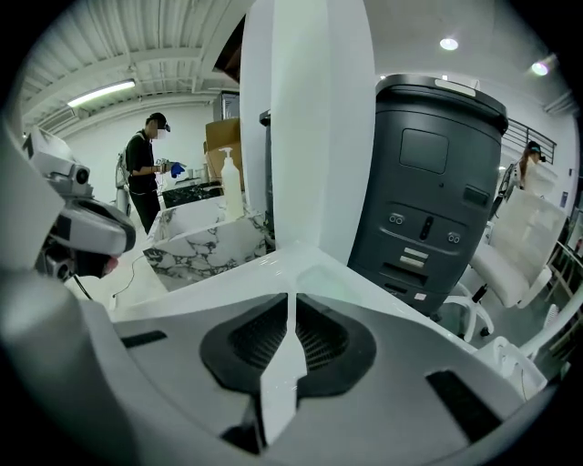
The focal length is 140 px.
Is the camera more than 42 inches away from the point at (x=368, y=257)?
nope
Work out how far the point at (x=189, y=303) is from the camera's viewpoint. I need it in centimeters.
20.3 centimeters
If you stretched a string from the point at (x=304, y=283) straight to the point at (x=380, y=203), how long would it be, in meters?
0.405 meters
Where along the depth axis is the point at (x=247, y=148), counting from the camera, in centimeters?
100.5 centimeters
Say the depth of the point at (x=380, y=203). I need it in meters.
0.452 meters
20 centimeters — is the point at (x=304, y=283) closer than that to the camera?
nope
